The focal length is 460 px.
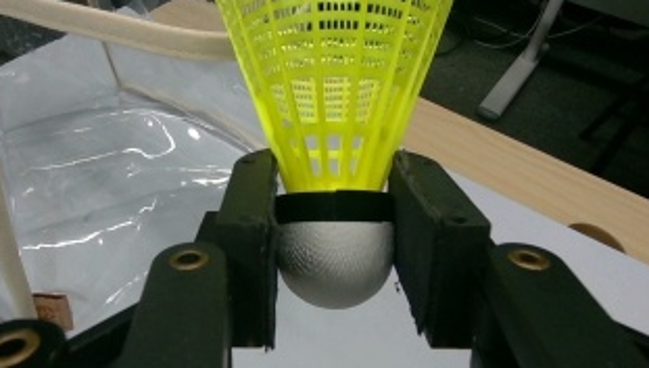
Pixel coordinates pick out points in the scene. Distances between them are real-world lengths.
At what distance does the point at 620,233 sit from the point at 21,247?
1.513ft

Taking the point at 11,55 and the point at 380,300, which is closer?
the point at 380,300

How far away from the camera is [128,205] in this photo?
0.339 meters

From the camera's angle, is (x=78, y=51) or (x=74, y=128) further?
(x=78, y=51)

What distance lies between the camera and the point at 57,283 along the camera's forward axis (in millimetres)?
297

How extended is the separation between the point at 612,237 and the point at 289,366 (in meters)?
0.285

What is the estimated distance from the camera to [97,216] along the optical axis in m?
0.328

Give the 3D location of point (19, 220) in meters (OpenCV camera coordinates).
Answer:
(-0.225, 0.027, 0.321)

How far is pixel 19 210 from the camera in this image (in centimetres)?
32.7

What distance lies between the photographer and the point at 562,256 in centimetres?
34.3

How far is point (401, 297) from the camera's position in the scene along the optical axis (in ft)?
1.024

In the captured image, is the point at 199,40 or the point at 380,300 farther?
the point at 380,300

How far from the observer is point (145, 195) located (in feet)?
1.137

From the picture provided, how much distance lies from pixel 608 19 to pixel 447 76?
62.6 cm

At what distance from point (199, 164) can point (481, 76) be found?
4.449ft

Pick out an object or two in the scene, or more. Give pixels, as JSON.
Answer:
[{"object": "yellow plastic mesh shuttlecock", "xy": [339, 36]}]

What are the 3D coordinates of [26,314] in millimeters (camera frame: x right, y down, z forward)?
(-159, 70, 235)

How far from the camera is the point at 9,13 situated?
154mm
